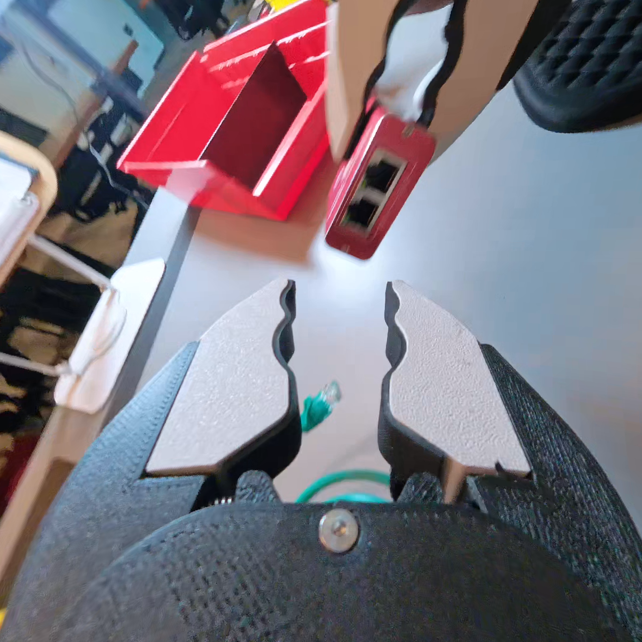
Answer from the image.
how far is it the spot at pixel (194,291) to the spot at pixel (404,153)
Give it in centimetres.
=> 36cm
Estimate how far from the lens the spot at pixel (98,315) is. Give it in centimetres.
=> 54cm
Which lies at a shorter distance from the camera: the spot at pixel (223,335) or the spot at pixel (153,259)?
=> the spot at pixel (223,335)
How much distance separates the camera from the spot at pixel (194,291) (centimetres)?
=> 42cm
Tell me the distance between the camera and the spot at pixel (11,552). Give it in centimetres.
=> 41cm
the spot at pixel (81,247) further from lens than the spot at pixel (404,153)
=> yep
